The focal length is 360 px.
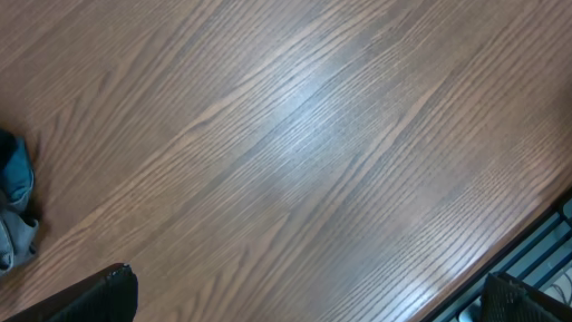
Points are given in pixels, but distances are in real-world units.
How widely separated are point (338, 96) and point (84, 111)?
1.046 feet

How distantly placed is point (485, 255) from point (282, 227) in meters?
0.252

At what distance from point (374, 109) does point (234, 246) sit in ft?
0.791

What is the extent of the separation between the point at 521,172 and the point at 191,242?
1.369 feet

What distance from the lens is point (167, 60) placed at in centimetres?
46.2

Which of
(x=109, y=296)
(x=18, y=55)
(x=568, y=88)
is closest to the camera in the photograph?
(x=109, y=296)

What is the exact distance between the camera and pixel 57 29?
0.474 meters

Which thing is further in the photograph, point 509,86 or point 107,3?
point 107,3

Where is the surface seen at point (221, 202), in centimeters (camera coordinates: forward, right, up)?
(45.4, -7.9, -5.1)

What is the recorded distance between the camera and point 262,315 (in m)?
0.448

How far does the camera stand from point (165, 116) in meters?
0.461

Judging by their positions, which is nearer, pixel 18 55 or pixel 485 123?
pixel 485 123

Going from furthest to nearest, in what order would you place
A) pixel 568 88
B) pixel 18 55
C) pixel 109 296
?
1. pixel 18 55
2. pixel 568 88
3. pixel 109 296

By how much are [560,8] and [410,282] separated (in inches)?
15.42

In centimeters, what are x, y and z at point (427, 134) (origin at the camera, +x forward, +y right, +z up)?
(43.6, 17.5, 3.3)

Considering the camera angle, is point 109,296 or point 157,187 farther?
point 157,187

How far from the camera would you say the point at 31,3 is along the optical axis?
0.477 metres

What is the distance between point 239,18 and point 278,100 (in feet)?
0.379

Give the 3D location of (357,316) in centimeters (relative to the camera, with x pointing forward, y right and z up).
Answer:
(43.9, 8.8, -19.1)

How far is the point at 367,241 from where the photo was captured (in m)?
0.440

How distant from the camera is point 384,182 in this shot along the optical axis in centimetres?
44.0

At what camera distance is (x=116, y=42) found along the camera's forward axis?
46.8cm

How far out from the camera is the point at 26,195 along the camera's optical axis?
45.5 cm
